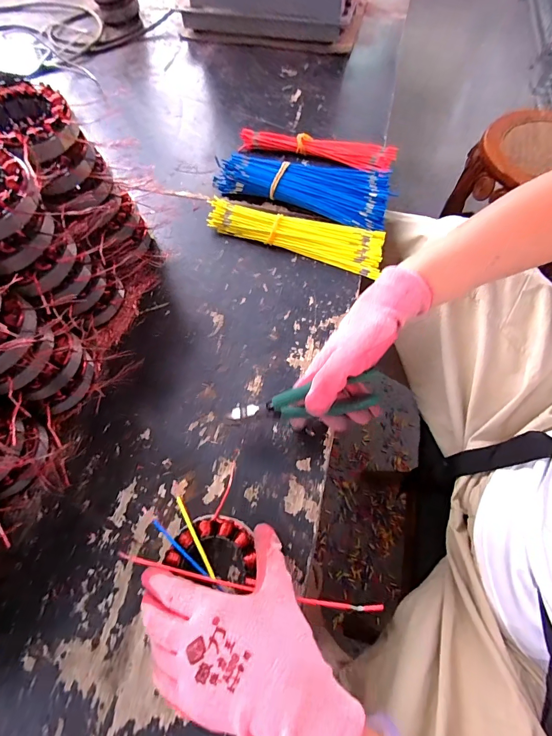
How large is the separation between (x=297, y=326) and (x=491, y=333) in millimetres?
236

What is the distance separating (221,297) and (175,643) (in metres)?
0.356

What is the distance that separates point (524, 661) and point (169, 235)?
0.632 metres

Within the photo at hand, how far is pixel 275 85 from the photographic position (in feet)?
2.222

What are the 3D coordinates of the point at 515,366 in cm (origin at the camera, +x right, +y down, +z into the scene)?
(29.3, -0.2, 45.7)

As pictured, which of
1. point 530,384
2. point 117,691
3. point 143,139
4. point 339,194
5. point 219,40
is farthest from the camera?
point 219,40

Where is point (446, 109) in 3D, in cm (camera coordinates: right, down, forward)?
(70.9, -107.7, 155.3)

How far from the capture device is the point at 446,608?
1.331ft

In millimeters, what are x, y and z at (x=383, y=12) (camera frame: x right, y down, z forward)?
(229, -761, 798)

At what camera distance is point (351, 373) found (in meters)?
0.298

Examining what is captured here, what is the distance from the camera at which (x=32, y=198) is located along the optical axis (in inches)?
12.17

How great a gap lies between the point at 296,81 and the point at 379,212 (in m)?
0.376

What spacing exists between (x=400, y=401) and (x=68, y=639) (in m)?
0.851

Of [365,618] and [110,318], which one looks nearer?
[110,318]

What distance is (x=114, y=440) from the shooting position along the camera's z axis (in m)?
0.400

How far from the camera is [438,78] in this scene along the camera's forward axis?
1.491m

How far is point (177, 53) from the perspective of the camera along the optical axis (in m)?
0.748

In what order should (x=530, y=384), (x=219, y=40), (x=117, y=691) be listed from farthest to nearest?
(x=219, y=40), (x=530, y=384), (x=117, y=691)

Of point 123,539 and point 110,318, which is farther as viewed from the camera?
point 110,318

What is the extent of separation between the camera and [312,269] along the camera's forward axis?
48.9cm

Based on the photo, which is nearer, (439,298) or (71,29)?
(439,298)

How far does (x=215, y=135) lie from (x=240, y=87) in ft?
0.466

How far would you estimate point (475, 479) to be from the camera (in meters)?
0.451
